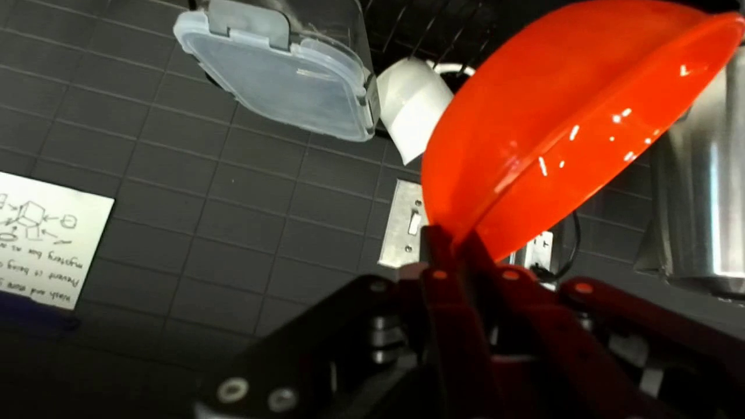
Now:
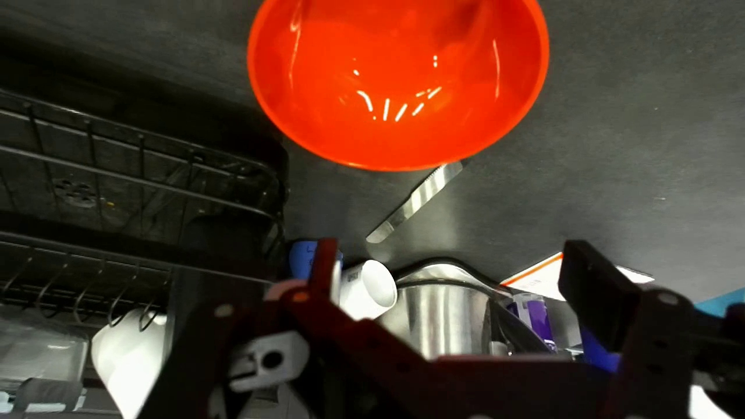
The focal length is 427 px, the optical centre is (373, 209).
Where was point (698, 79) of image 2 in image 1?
out of view
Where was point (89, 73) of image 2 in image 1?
out of view
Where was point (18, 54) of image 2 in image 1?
out of view
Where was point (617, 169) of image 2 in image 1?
out of view
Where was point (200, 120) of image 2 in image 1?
out of view
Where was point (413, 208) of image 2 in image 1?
out of view
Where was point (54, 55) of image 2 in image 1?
out of view
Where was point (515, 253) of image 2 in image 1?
out of view
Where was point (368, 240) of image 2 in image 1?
out of view
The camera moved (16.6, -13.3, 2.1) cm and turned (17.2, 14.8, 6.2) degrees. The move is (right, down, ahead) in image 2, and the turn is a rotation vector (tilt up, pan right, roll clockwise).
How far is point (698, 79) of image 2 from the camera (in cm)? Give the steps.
Match in image 1: out of view, so can't triangulate
Estimated depth ≈ 26.4 cm
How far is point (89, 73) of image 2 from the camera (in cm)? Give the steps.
Match in image 1: out of view, so can't triangulate
Estimated depth ≈ 25.7 cm
